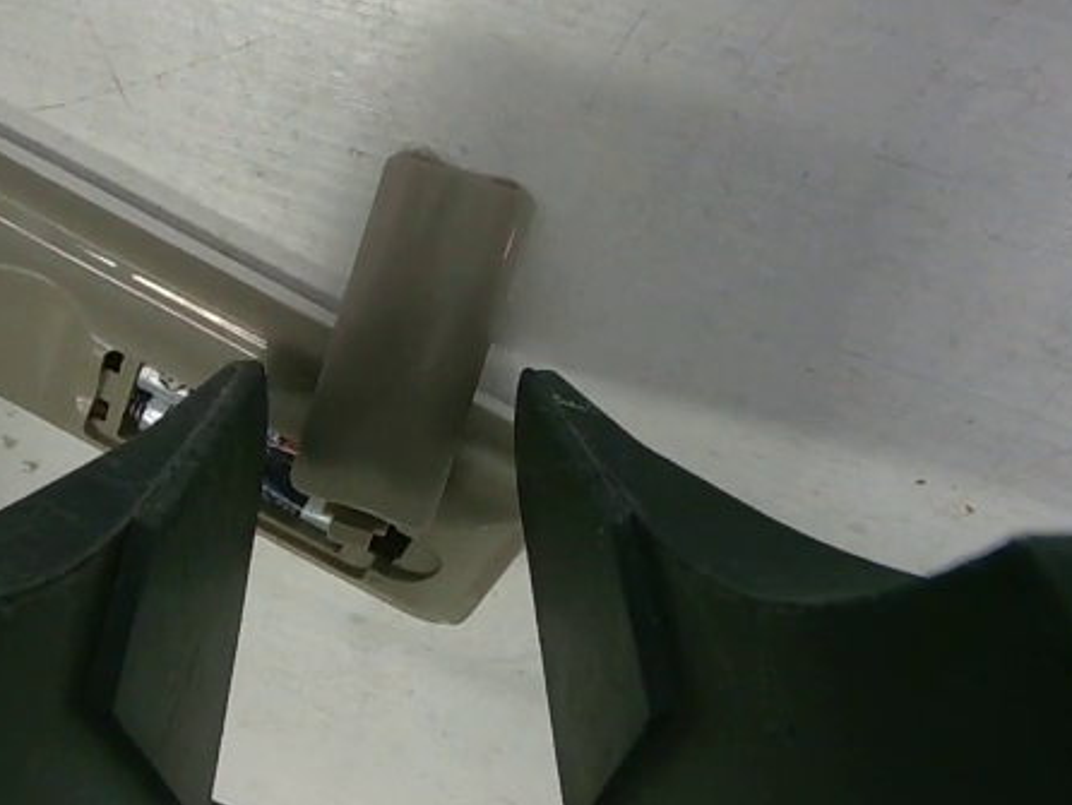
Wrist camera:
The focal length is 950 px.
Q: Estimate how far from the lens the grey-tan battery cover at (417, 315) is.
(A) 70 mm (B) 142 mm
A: (B)
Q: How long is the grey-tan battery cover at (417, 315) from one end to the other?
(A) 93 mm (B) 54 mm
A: (B)
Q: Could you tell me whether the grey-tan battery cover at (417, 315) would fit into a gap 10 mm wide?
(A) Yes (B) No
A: (B)
